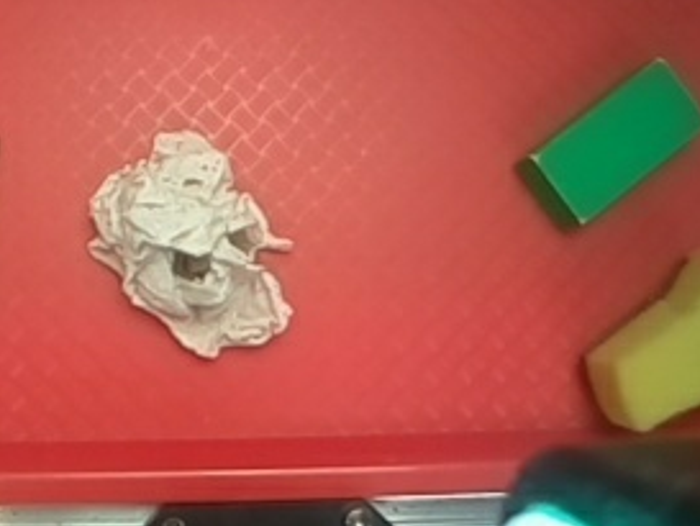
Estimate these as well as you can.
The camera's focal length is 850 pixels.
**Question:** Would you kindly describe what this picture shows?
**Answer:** A crumpled whitish wad, a green block and a yellow object partly cut off by the frame rest on a red textured surface.

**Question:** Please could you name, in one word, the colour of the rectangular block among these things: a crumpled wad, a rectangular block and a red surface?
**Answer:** Green

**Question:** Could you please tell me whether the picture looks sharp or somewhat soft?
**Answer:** The picture looks somewhat soft and slightly blurry.

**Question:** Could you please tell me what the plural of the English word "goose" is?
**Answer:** It is "geese".

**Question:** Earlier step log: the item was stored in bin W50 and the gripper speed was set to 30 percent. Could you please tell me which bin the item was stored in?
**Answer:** The item was stored in bin W50.

**Question:** Report the point-to-point distance between the crumpled white paper ball located at (185, 245) and the yellow sponge located at (680, 339). (in cm) Answer in JSON.
**Answer:** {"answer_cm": 16.4}

